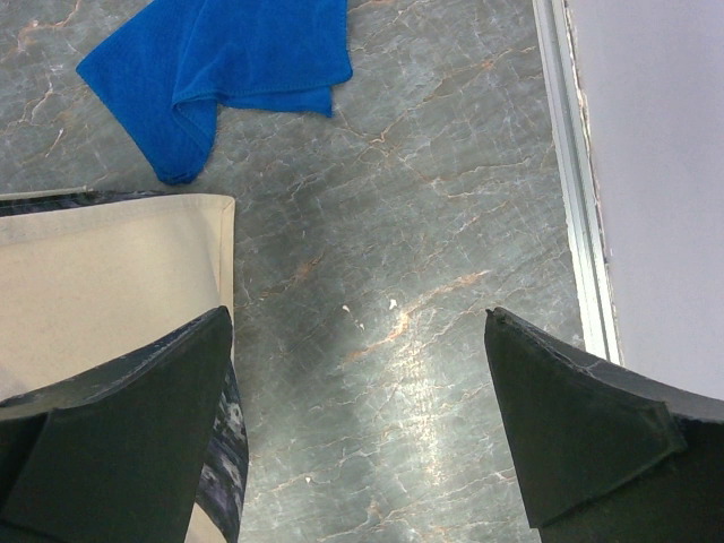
how far away is the spot at (451, 482) from the camera in this shot
Give it in metres. Just the number.
0.458
Find the distance between the spot at (596, 132) and the spot at (62, 485). Give it in metres. Just the number.
0.496
Estimate the camera's range to the spot at (596, 132). Give it in metres. Just the number.
0.438
How much distance separates the camera from the spot at (62, 485) in metres? Just the number.
0.066
Which is nearer to the camera, would you say: the spot at (354, 126) or the spot at (640, 403)?
spot at (640, 403)
How far is the spot at (376, 294) from where the picture was taken in metres? Just the number.
0.446
need distance the spot at (354, 126) to the spot at (640, 403)
Give it in metres. Just the number.
0.402
camera to the spot at (557, 270) distance pls
Give it in metres. Just the number.
0.440
